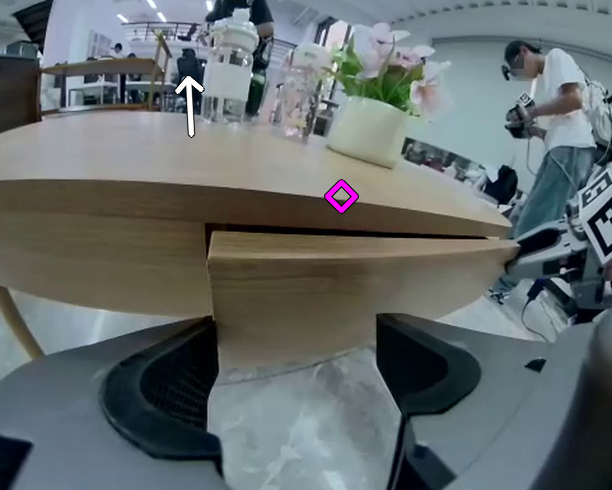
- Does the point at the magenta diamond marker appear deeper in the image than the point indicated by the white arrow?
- No.
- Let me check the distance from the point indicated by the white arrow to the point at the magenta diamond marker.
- 409.6 centimeters.
